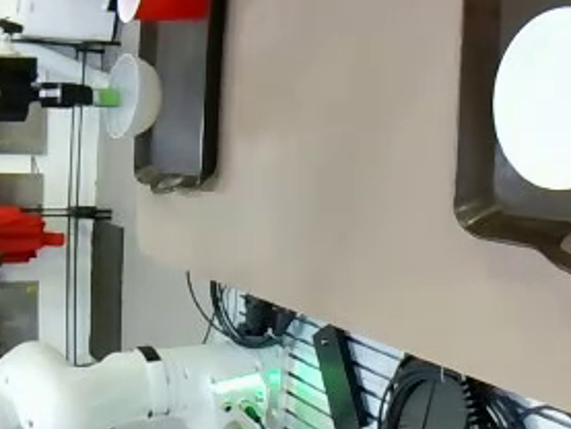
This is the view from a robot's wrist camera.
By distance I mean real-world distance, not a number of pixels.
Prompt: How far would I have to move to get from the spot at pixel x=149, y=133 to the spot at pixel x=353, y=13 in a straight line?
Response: About 0.554 meters.

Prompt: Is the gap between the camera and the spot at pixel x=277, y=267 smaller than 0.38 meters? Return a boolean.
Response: False

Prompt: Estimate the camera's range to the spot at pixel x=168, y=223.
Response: About 1.156 meters.

